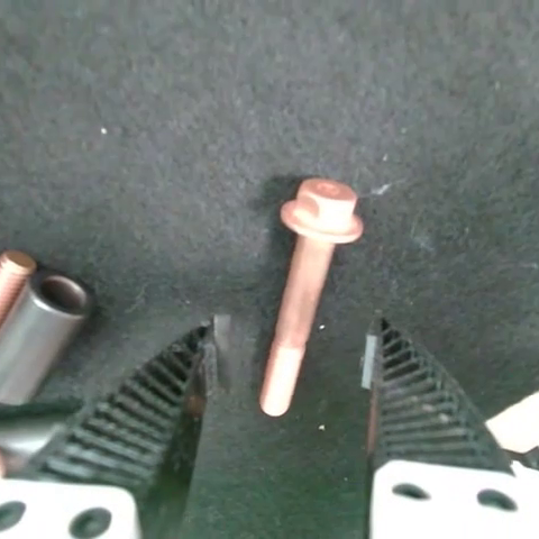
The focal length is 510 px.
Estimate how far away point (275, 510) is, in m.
0.185
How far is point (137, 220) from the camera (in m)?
0.140
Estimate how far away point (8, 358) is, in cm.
13.9
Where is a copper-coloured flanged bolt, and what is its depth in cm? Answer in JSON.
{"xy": [308, 282], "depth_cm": 13.8}
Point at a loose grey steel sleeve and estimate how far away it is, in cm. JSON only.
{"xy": [34, 338], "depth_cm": 13.7}
